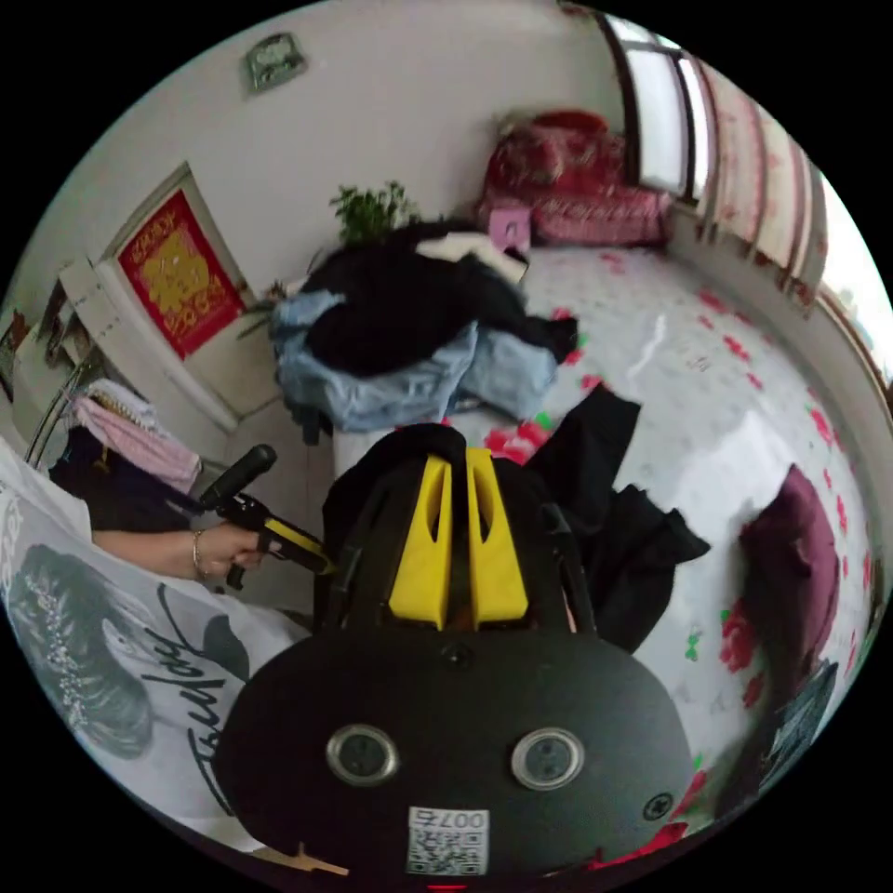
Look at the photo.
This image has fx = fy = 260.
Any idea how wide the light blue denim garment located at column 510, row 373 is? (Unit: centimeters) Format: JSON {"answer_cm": 19.1}
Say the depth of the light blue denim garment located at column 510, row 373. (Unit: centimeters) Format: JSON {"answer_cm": 58.3}
